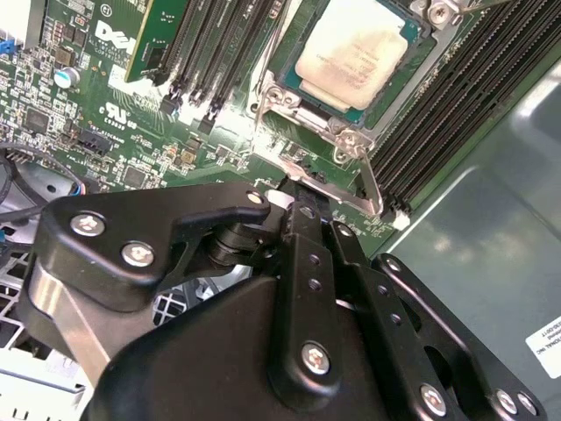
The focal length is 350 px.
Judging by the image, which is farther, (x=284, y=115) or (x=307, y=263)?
(x=284, y=115)

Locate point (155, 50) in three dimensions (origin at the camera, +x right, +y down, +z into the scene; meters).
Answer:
(-0.054, -0.070, 0.152)

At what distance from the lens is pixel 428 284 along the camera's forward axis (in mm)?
189

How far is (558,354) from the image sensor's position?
0.395 feet

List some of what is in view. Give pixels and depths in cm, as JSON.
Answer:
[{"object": "thin silvery locking lever", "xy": [372, 180], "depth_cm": 18.7}, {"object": "cpu cover", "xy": [282, 98], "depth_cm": 17.6}]

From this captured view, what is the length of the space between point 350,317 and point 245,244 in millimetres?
39

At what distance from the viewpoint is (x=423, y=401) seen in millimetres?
63

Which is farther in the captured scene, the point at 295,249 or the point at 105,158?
the point at 105,158

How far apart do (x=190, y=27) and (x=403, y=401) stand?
0.167 meters

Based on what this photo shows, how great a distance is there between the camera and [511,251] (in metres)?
0.153

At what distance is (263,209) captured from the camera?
0.114m

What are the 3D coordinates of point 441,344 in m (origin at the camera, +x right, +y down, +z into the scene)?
(0.046, 0.038, 0.097)

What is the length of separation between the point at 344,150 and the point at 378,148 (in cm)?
1.9

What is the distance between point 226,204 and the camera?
4.04 inches

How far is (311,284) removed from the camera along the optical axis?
0.084 m

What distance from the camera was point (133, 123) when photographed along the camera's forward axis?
0.627 feet

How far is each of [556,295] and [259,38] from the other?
16.5 centimetres
